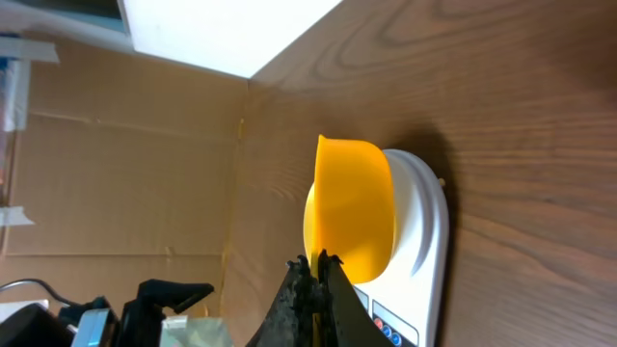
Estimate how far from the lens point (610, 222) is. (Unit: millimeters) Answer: 185 millimetres
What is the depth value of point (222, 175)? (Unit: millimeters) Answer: 1047 millimetres
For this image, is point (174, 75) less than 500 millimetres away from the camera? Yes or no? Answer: No
